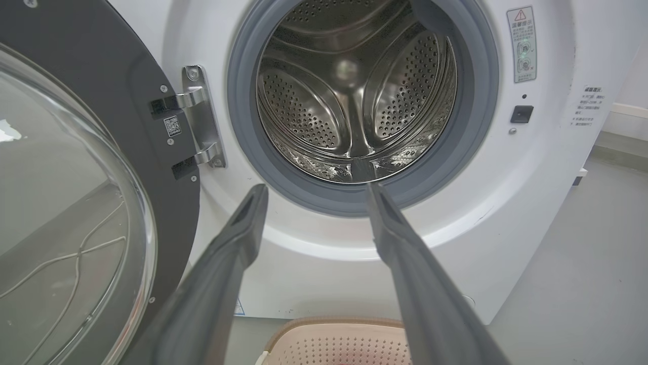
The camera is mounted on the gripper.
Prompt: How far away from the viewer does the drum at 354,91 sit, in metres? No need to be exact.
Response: 0.68

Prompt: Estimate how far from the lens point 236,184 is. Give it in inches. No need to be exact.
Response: 16

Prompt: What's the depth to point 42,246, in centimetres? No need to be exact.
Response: 21

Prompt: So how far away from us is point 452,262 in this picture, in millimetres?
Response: 426

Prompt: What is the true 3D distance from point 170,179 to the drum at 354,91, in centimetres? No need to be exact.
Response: 53

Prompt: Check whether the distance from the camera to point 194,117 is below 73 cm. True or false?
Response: true

